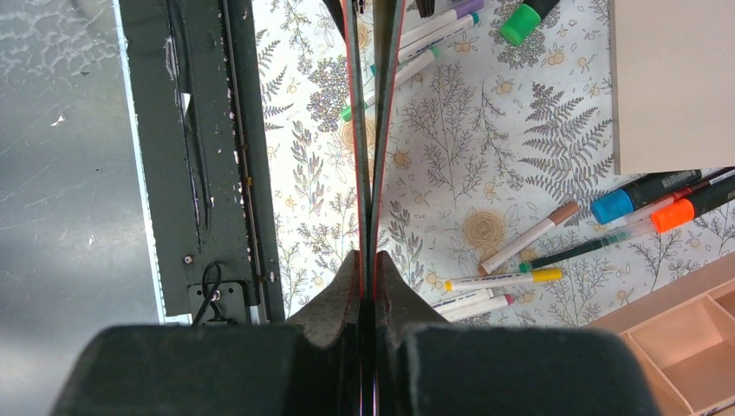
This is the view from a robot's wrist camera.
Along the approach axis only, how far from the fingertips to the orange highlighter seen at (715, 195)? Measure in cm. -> It's 16.7 centimeters.
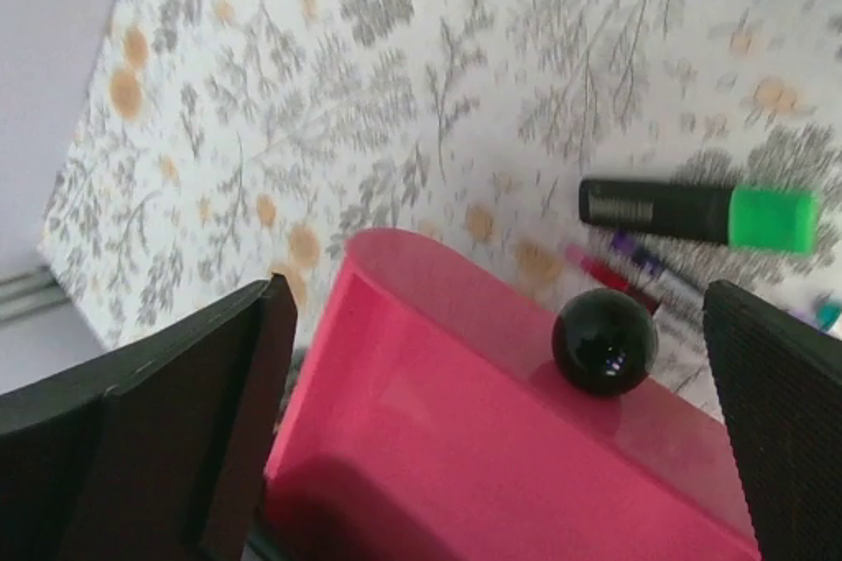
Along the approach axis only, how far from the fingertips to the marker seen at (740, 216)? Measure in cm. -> It's 10.3 centimeters.
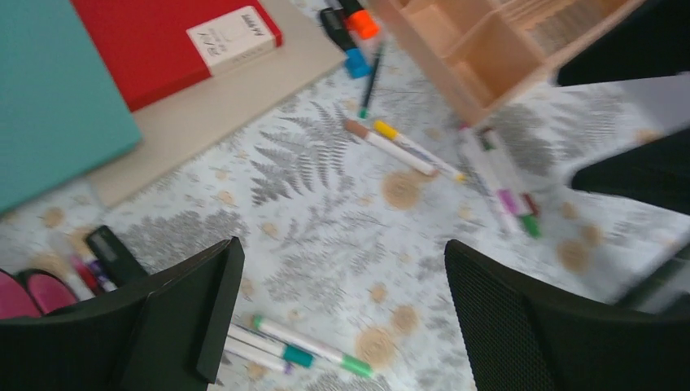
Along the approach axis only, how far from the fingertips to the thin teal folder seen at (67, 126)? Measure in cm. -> It's 19.3 centimeters.
